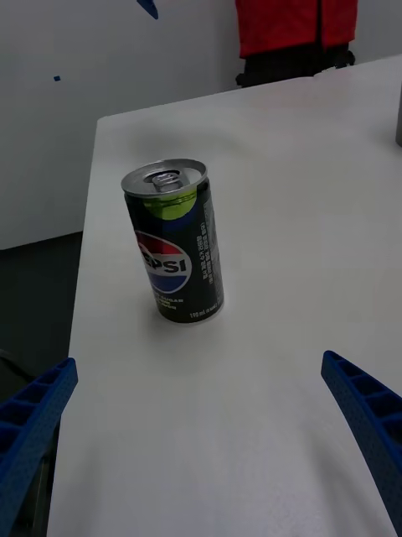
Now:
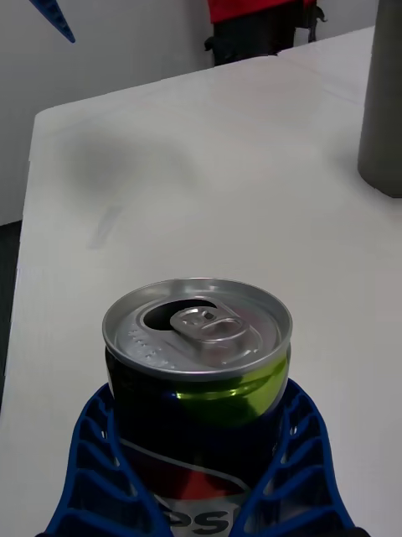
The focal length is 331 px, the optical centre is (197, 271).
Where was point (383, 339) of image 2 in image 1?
out of view
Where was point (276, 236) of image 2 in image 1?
[318, 183]
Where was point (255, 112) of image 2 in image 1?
[294, 111]
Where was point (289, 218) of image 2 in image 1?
[329, 173]
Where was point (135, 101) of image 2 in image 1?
[184, 107]
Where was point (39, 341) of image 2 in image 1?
[108, 247]
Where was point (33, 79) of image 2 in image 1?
[88, 106]
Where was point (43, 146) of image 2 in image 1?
[105, 135]
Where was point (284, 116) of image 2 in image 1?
[321, 112]
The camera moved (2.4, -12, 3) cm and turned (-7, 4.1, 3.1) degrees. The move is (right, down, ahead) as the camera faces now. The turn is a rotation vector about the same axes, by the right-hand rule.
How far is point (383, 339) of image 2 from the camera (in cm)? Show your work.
In image 1: out of view, so can't triangulate
Estimated depth: about 25.3 cm
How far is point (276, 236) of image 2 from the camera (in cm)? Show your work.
In image 1: (318, 183)
Lens distortion: small
Without the rotation = (318, 183) rotated by (7, -4.1, -3.1) degrees = (290, 135)
Disparity in y = 135 - 236 = -101 px
Pixels from centre = 135 - 271 = -136 px
Depth = (focal length * move down - pixels from centre * move ahead) / disparity = (331 * (-12) - (-136) * 3) / (-101) = (-3972 - (-408)) / (-101) = -3564 / (-101) = 35.3 cm
